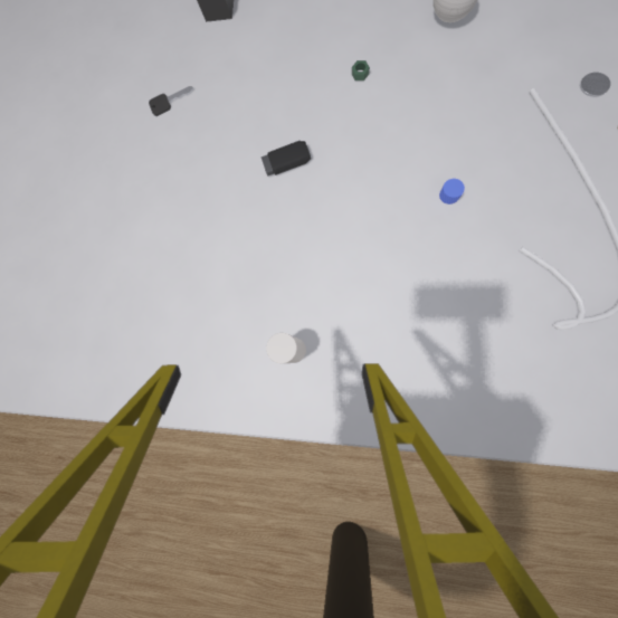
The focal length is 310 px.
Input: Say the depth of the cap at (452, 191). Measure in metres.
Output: 0.279 metres
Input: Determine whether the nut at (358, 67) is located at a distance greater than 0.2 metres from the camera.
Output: yes
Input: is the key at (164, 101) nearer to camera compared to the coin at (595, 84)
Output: no
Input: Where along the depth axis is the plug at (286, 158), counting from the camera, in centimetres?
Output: 30.8 centimetres
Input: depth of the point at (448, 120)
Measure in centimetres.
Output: 30.5 centimetres
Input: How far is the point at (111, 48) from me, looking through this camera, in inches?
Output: 14.9 inches
